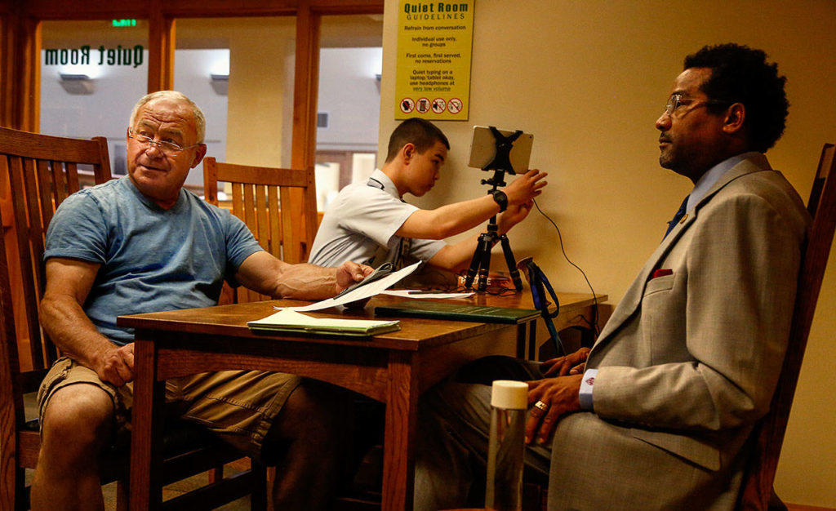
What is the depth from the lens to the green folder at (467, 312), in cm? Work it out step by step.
Edge pixels: (374, 307), (540, 317)
True span across the line of sight ≈ 34.0 cm
Span in the image = √((540 - 374)² + (317 - 307)²) = 166 px
Focal length ≈ 720 px
Depth = focal length · true span / span in the image = 720 · 34.0 / 166 = 147.5 cm
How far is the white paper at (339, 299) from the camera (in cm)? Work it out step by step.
Edge pixels: (276, 308), (420, 263)
True span across the line of sight ≈ 29.5 cm
Span in the image = √((420 - 276)² + (308 - 263)²) = 151 px
Depth = focal length · true span / span in the image = 720 · 29.5 / 151 = 140.7 cm
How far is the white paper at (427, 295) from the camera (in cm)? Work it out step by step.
Edge pixels: (380, 294), (473, 295)
True span across the line of sight ≈ 25.3 cm
Span in the image = √((473 - 380)² + (295 - 294)²) = 93 px
Depth = focal length · true span / span in the image = 720 · 25.3 / 93 = 195.9 cm
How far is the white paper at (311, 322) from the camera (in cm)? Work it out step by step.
Edge pixels: (248, 321), (398, 324)
True span across the line of sight ≈ 24.9 cm
Span in the image = √((398 - 248)² + (324 - 321)²) = 150 px
Depth = focal length · true span / span in the image = 720 · 24.9 / 150 = 119.5 cm
